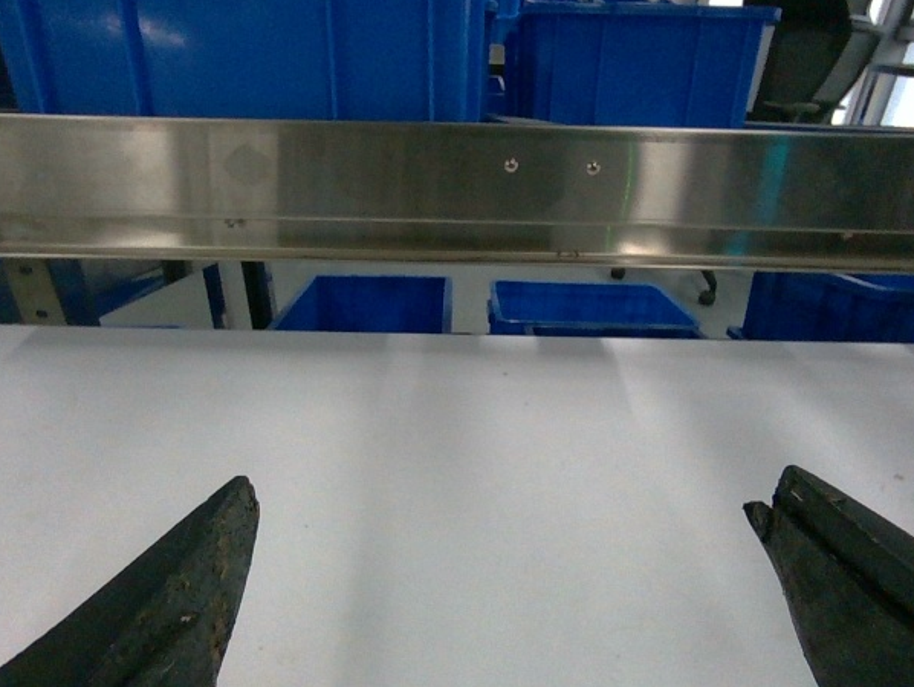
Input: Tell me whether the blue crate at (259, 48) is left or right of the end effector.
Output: Left for the blue crate at (259, 48).
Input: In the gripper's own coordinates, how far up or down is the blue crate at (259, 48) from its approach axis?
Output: It's 40 mm up in the gripper's frame.
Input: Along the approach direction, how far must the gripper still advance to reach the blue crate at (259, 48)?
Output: Looks like 381 mm.
